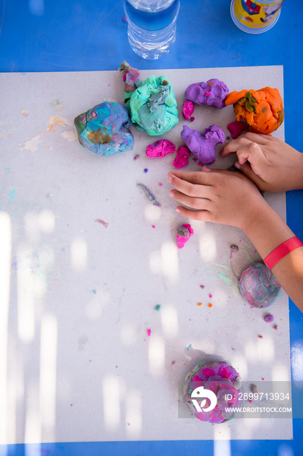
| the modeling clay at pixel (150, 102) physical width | 6.6 centimetres. |
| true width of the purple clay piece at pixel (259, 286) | 6.1 centimetres. |
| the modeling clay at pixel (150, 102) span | 11.0 centimetres. |
